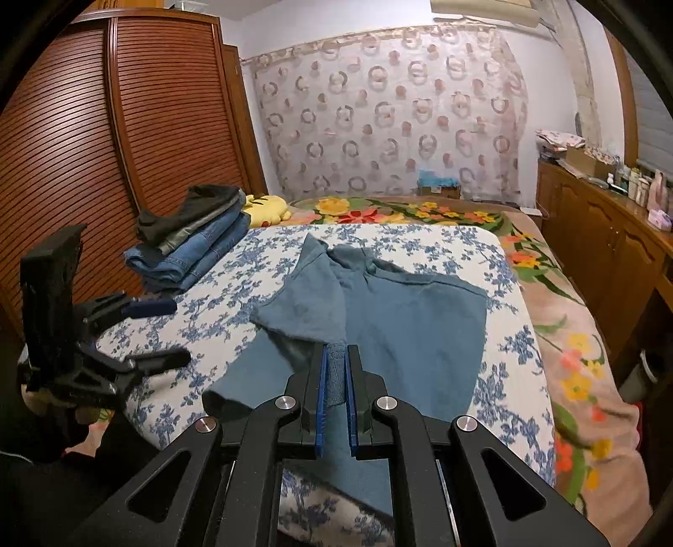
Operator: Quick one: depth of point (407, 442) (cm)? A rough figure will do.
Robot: In this image, the depth of point (407, 442) is roughly 6 centimetres.
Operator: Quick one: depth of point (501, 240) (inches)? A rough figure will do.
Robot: In this image, the depth of point (501, 240) is roughly 37 inches.
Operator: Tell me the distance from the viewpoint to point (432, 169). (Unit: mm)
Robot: In camera coordinates, point (432, 169) has a depth of 1856 millimetres.
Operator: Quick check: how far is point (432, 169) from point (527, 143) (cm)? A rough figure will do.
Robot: The real-world distance between point (432, 169) and point (527, 143) is approximately 88 centimetres.
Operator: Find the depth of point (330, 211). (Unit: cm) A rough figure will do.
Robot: Looking through the camera, point (330, 211) is about 135 centimetres away.
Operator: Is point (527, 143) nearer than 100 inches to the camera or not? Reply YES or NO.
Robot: YES
